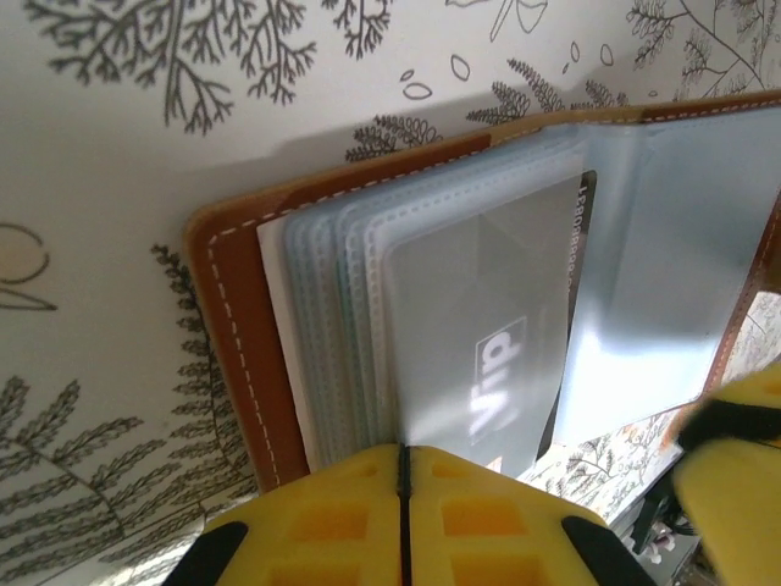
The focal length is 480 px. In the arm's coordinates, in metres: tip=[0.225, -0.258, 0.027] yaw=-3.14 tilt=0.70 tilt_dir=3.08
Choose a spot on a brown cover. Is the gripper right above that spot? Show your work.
Brown cover: at (221, 237)
Where the gripper would land: (358, 426)
Offset right in the image ≈ -0.023 m
Offset up in the image ≈ 0.052 m
Image right, in the arm's axes = (cos(yaw), sin(yaw)) = (cos(-3.14), sin(-3.14)) = (-1.000, -0.002)
Image up, in the arm's axes = (-sin(yaw), cos(yaw)) = (0.002, -1.000)
Move = offset right * image right + offset up * image up = -0.023 * (-1.000, -0.002) + 0.052 * (0.002, -1.000) = (0.023, -0.052) m
New position = tip + move = (0.225, -0.258) + (0.023, -0.052) = (0.248, -0.310) m
Distance to move = sqrt(0.023^2 + (-0.052)^2) = 0.057 m
Lined up (within 0.02 m)? 0.057 >= 0.02, so no
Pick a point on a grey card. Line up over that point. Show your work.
Grey card: at (476, 298)
Where the gripper would land: (358, 426)
Offset right in the image ≈ 0.016 m
Offset up in the image ≈ 0.034 m
Image right, in the arm's axes = (cos(yaw), sin(yaw)) = (cos(-3.14), sin(-3.14)) = (-1.000, -0.002)
Image up, in the arm's axes = (-sin(yaw), cos(yaw)) = (0.002, -1.000)
Move = offset right * image right + offset up * image up = 0.016 * (-1.000, -0.002) + 0.034 * (0.002, -1.000) = (-0.016, -0.034) m
New position = tip + move = (0.225, -0.258) + (-0.016, -0.034) = (0.209, -0.292) m
Distance to move = sqrt((-0.016)^2 + (-0.034)^2) = 0.038 m
Lined up before the move (within 0.02 m)? 0.038 >= 0.02, so no
